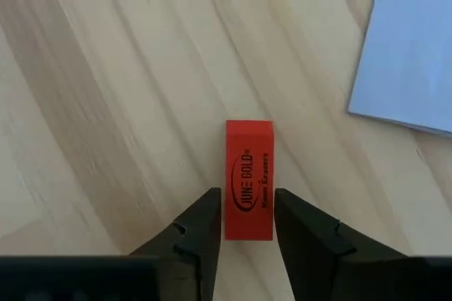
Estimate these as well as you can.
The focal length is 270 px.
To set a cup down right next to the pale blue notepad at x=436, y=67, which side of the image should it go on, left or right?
Right
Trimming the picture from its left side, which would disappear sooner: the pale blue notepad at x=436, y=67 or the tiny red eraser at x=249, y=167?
The tiny red eraser
